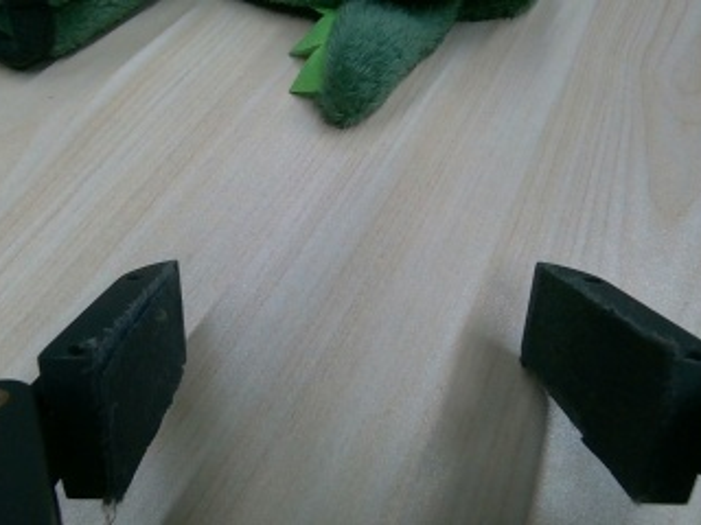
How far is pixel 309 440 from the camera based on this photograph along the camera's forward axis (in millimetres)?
96

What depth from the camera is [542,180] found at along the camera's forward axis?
0.133 metres

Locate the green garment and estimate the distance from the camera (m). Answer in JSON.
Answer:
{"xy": [364, 55], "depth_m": 0.130}

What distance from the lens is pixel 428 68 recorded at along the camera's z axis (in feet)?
0.498

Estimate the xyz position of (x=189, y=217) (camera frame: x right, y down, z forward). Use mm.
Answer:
(-42, -12, 119)

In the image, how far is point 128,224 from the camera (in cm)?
11.7

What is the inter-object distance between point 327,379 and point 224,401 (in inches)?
0.88

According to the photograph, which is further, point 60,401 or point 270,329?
point 270,329

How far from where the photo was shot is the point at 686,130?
145 millimetres

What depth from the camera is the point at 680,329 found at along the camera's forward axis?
65 mm

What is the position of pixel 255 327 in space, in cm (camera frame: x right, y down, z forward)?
(-2.2, 1.5, 10.7)

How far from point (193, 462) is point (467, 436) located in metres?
0.056

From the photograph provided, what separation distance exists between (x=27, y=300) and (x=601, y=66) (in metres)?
0.178

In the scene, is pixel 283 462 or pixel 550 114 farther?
pixel 550 114

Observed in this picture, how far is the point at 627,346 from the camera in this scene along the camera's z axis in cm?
6.6

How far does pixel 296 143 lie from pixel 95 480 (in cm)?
9.9

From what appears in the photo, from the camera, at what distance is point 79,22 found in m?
0.140

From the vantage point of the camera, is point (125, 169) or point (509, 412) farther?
point (125, 169)
